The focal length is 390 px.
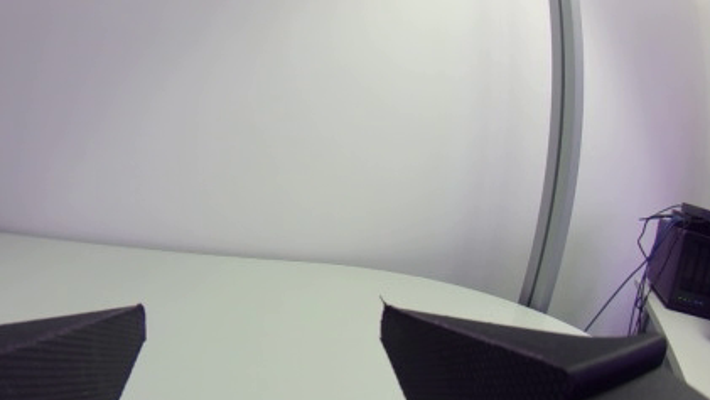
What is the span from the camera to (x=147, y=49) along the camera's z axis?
640mm

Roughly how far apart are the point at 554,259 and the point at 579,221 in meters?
0.375

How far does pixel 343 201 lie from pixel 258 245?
19.5 cm

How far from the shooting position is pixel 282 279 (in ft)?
2.150

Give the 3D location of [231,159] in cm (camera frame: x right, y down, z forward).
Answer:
(-23.8, -8.1, 72.1)

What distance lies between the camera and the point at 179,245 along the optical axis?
72.4 cm

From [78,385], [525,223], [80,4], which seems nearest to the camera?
[78,385]

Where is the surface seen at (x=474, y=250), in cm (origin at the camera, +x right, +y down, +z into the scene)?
(28.9, 11.5, 88.2)

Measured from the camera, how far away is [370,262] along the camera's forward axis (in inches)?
32.46

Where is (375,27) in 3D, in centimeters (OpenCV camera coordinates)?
(5.5, -35.4, 74.4)

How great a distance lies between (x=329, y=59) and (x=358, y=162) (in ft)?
0.707

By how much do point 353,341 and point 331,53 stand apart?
541 mm

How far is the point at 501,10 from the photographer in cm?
80.3

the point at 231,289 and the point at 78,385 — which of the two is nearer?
the point at 78,385

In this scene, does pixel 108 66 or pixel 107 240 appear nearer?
pixel 108 66

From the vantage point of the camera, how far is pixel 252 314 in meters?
0.501

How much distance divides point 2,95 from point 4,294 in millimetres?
509

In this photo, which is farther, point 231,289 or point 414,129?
point 414,129

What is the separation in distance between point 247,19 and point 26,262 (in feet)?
2.077

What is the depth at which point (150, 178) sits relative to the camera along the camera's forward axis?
2.254ft

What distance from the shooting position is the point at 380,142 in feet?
2.578

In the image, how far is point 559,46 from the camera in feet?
2.022

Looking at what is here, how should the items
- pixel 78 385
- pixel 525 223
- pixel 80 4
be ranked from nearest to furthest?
pixel 78 385, pixel 80 4, pixel 525 223
